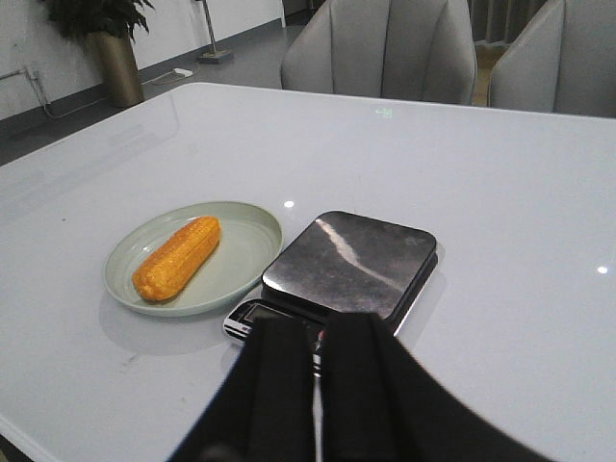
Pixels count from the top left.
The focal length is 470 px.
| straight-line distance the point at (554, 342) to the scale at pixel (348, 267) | 18 cm. |
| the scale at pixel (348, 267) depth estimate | 45 cm. |
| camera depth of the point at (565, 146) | 68 cm. |
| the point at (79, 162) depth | 84 cm. |
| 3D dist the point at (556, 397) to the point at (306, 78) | 101 cm. |
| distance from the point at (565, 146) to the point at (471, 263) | 31 cm. |
